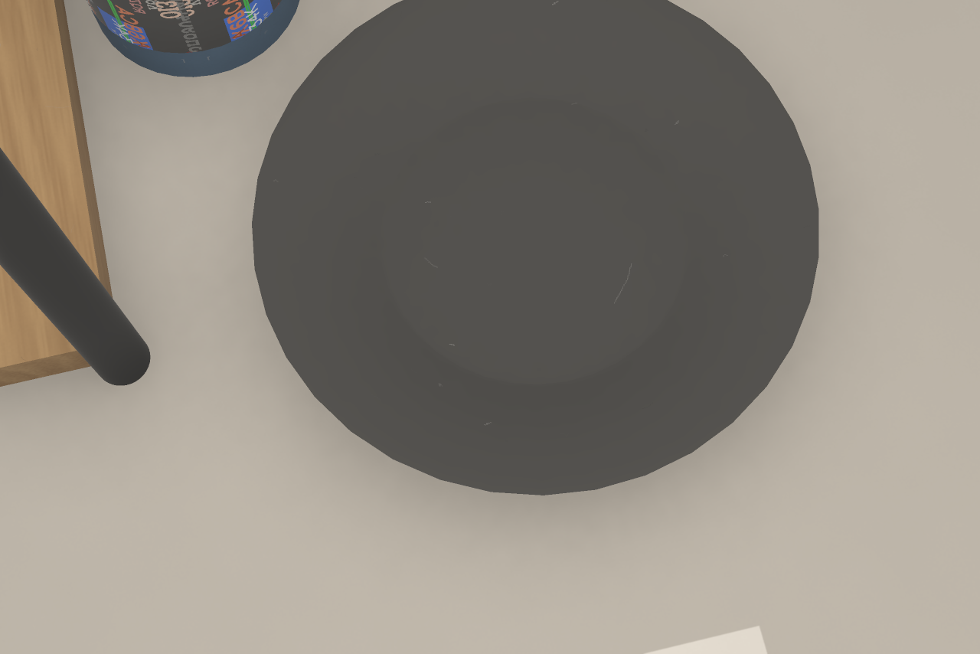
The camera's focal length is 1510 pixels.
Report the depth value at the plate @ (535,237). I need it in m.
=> Somewhere near 0.437 metres.
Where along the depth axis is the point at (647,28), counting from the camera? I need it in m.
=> Depth: 0.446 metres.
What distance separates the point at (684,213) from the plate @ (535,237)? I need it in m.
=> Around 0.044 metres, point to point.
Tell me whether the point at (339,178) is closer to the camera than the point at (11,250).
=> No.
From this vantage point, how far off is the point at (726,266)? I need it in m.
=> Roughly 0.428 metres.
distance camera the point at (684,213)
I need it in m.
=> About 0.439 metres.
